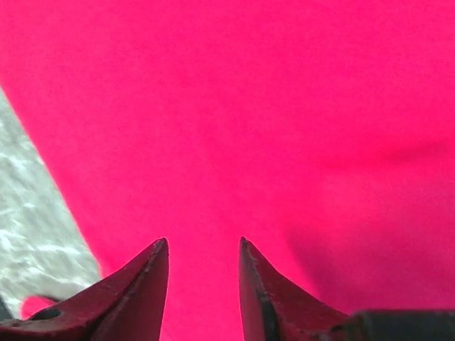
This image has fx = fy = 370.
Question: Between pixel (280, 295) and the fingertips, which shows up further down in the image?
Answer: In the image, pixel (280, 295) appears further down.

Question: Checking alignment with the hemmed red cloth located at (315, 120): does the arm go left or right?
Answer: Looks like right.

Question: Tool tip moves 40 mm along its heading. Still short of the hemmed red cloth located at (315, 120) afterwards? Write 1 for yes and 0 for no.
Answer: 1

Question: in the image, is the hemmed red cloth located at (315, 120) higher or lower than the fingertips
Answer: The hemmed red cloth located at (315, 120) is higher in the image.

